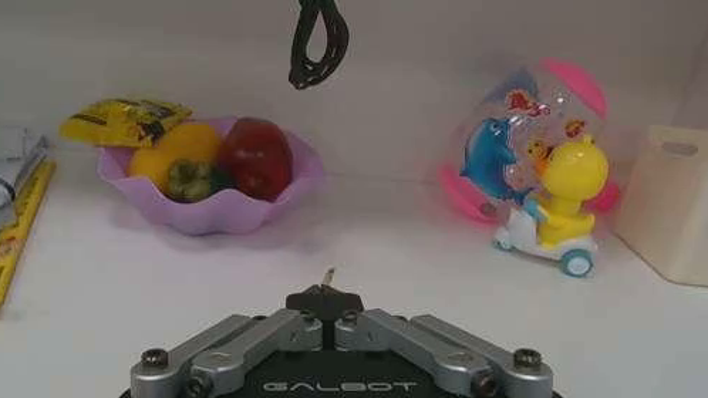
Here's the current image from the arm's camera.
Q1. Estimate the actual length of the yellow packet at pixel (108, 121). Answer in a sentence.
A1. The length of the yellow packet at pixel (108, 121) is about 106 mm.

Q2. If I'm looking through this camera, how far away is the yellow packet at pixel (108, 121)? Answer in a sentence.
A2. The yellow packet at pixel (108, 121) appears at a camera distance of 526 mm.

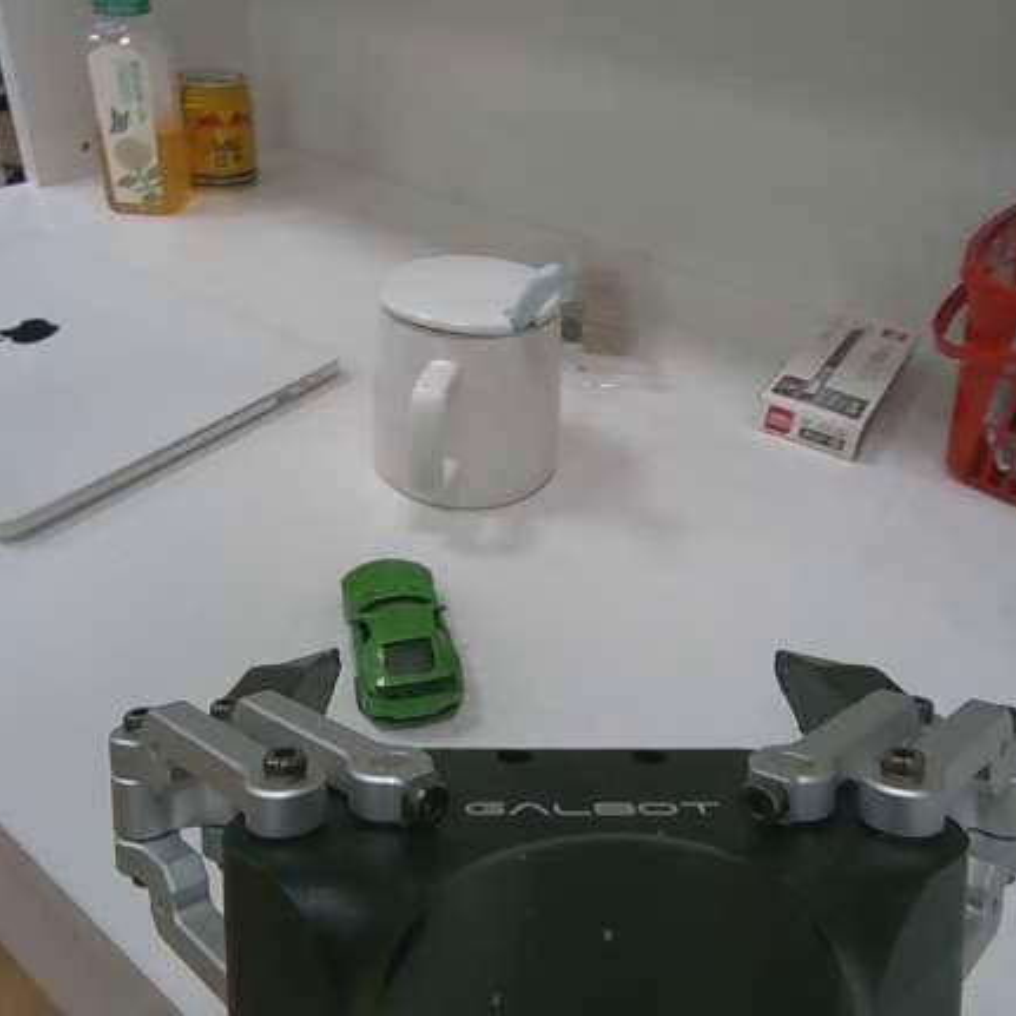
Q3. Estimate the actual length of the white mug. Answer in a sentence.
A3. The length of the white mug is about 122 mm.

Q4. If I'm looking through this camera, how far away is the laptop? Answer in a sentence.
A4. The laptop appears at a camera distance of 495 mm.

